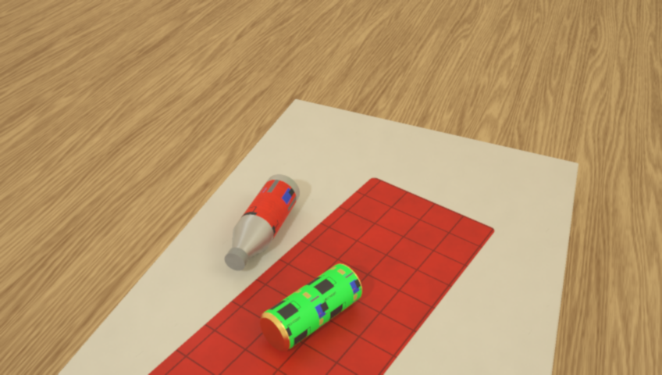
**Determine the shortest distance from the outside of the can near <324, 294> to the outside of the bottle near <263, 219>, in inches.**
roughly 3.4 in

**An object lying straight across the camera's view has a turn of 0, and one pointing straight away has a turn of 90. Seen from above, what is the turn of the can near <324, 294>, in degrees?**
roughly 45 deg

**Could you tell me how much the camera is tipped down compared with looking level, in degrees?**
roughly 37 deg

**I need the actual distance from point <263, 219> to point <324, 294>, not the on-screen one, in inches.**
roughly 6.4 in

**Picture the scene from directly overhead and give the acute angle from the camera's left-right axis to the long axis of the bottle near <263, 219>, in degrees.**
roughly 71 deg

